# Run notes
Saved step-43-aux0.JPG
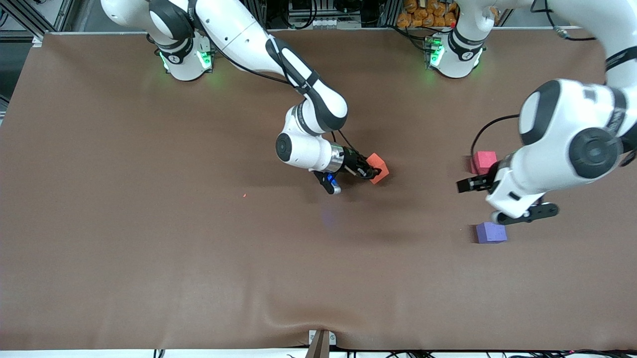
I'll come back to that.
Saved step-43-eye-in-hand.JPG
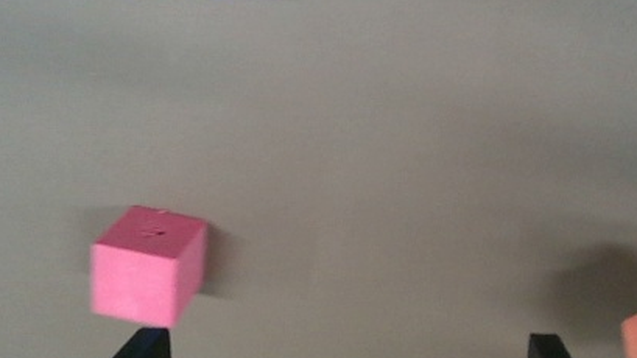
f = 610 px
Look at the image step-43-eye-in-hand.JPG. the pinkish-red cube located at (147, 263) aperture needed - 0.09 m.
